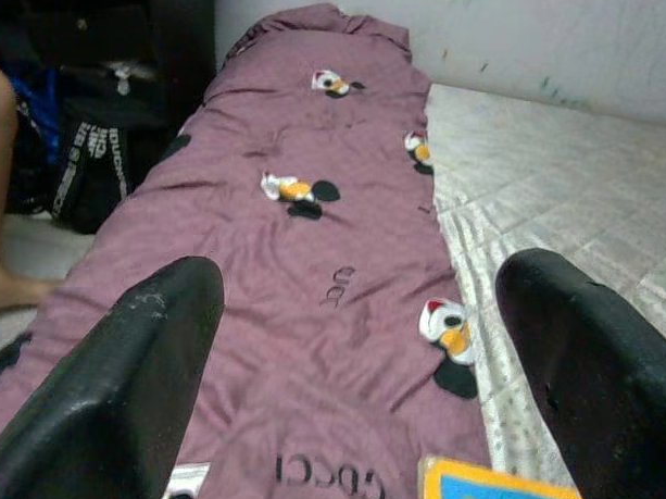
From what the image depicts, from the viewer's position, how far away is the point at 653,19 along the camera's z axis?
1.165 meters

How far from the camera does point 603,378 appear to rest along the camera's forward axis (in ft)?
0.216

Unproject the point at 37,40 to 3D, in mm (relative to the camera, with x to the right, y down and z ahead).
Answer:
(-643, -454, 971)

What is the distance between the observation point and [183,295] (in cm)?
7.9

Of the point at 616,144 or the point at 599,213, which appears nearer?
the point at 599,213

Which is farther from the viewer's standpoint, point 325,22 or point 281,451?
point 325,22

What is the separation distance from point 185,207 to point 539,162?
756 millimetres

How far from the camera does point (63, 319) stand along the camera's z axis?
47.8 centimetres

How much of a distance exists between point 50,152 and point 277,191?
0.806 m

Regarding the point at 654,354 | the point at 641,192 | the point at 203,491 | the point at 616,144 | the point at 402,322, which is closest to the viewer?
the point at 654,354

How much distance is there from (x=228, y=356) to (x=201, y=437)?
0.089m

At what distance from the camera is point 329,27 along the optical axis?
1172 mm

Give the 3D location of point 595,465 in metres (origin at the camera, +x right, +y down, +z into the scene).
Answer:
(0.041, 0.034, 0.069)

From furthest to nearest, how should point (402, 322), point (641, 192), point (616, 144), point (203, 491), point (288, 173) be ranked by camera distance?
point (616, 144)
point (641, 192)
point (288, 173)
point (402, 322)
point (203, 491)

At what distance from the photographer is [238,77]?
3.258 ft

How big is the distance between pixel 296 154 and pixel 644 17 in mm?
1057

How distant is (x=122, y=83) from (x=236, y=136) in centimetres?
41.3

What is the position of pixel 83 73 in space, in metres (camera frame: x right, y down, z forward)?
(-0.571, -0.403, 1.016)

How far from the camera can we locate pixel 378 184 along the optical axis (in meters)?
0.765

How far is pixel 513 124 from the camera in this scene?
44.41 inches

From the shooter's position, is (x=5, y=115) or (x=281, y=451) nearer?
(x=281, y=451)

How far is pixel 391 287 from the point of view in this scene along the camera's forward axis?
1.857ft

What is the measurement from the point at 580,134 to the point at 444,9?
19.31 inches
